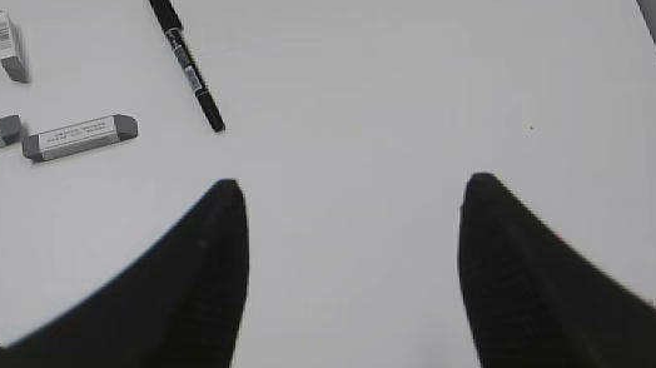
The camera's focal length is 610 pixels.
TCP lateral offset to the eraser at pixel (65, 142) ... Left 17.3 centimetres
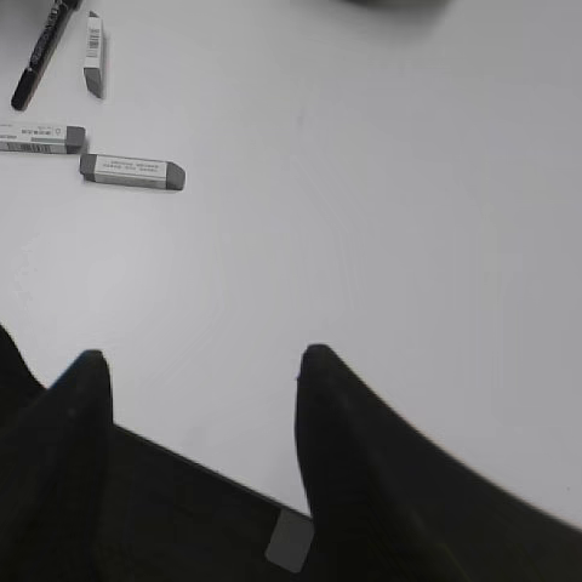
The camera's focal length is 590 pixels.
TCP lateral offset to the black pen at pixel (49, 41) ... Left 10.2 centimetres
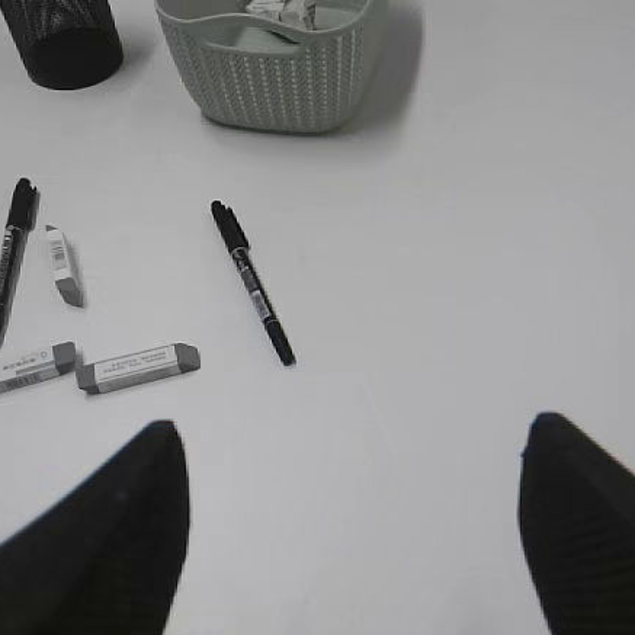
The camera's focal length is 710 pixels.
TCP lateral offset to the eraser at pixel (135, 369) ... Left 11.8 centimetres
